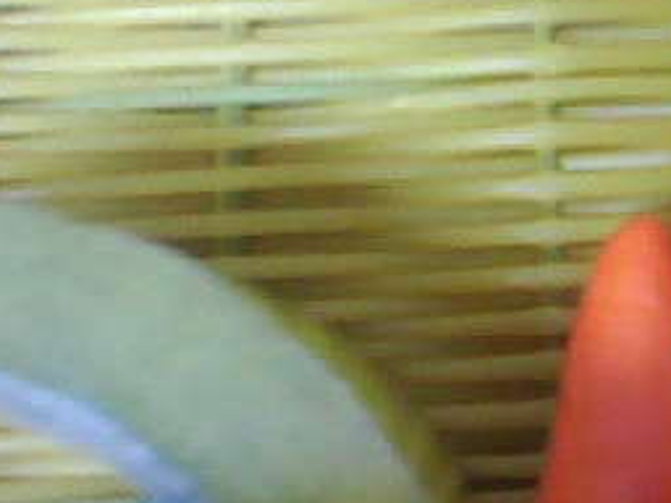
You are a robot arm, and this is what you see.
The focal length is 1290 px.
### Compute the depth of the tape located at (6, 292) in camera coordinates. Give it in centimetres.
11 cm

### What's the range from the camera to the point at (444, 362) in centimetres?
15 cm

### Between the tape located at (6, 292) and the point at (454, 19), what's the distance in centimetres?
7 cm

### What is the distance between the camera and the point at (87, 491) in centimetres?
16 cm

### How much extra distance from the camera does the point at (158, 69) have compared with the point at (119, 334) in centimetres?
5 cm

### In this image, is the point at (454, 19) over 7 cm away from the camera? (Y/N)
Y

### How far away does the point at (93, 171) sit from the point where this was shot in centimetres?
16 cm

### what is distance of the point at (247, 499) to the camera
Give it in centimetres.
10 cm

